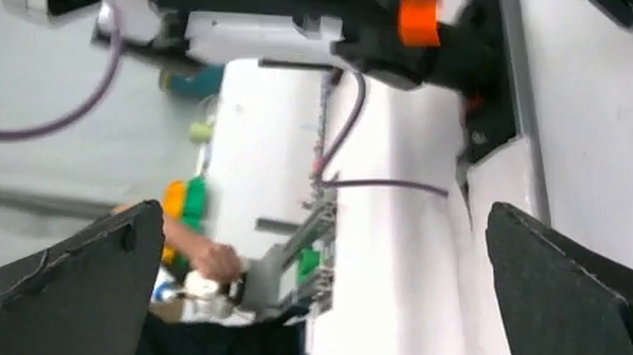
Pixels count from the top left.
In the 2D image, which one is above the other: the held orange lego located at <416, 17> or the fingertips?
the held orange lego located at <416, 17>
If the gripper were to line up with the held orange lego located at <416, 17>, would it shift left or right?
right
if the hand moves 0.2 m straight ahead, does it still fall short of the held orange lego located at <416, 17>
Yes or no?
no
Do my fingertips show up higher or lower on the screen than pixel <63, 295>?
higher
